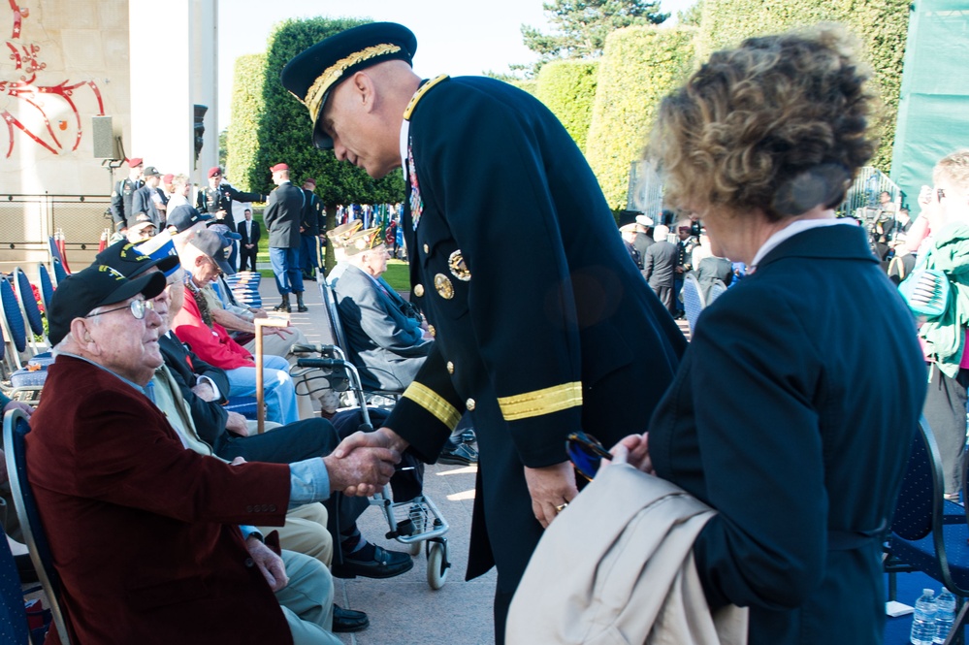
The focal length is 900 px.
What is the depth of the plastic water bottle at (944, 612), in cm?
360.7
